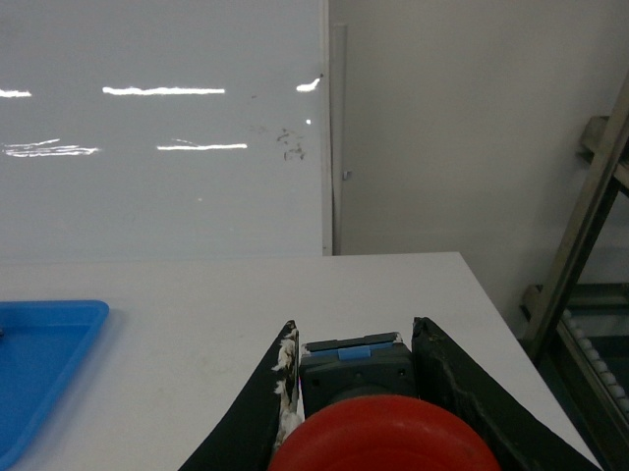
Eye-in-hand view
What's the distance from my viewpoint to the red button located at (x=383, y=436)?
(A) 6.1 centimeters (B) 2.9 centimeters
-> A
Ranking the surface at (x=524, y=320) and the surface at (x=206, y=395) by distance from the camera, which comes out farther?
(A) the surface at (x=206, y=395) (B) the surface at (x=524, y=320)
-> B
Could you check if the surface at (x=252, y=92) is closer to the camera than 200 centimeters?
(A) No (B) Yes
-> B
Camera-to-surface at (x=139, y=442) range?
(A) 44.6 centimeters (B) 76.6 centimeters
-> A
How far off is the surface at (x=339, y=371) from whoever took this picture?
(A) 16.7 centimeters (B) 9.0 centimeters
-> B
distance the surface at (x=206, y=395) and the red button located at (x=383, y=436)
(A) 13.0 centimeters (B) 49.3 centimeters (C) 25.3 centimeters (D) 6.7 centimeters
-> B
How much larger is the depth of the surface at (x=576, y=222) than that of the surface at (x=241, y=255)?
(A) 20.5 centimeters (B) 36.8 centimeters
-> A
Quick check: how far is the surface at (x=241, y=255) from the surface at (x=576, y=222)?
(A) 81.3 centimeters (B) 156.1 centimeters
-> A
